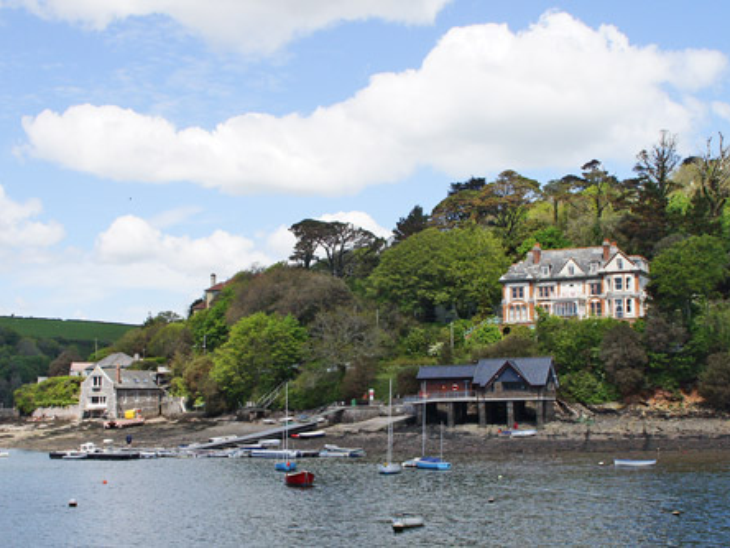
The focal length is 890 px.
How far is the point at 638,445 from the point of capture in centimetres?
6439

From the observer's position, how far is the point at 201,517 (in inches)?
1751

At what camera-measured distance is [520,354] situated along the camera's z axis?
78.6 meters

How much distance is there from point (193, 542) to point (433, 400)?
1528 inches

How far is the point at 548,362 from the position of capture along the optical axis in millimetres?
73181

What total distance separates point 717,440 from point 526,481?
68.7 ft

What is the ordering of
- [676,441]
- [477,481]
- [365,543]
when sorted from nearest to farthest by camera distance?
1. [365,543]
2. [477,481]
3. [676,441]

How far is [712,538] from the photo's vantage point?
35.7 meters

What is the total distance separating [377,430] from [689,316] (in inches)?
1147

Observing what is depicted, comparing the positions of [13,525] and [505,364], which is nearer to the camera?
[13,525]

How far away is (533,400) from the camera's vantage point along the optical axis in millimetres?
72613

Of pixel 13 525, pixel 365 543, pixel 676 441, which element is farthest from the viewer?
pixel 676 441

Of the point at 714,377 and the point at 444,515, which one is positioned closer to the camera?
the point at 444,515

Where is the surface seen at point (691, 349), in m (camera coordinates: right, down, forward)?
(26.75, 6.20, 73.10)

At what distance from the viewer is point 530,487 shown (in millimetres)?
48783

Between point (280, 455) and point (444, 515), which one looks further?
point (280, 455)

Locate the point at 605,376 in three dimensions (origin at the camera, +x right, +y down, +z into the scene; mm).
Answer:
(20299, 8592, 75138)

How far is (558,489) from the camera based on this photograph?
47.9 m

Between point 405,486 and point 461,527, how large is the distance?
12.6m

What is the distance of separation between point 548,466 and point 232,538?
25.4 meters

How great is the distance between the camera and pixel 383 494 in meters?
49.0

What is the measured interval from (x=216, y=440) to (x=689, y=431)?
39199 mm

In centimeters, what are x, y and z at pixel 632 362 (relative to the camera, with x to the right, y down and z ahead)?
(2186, 727, 7296)
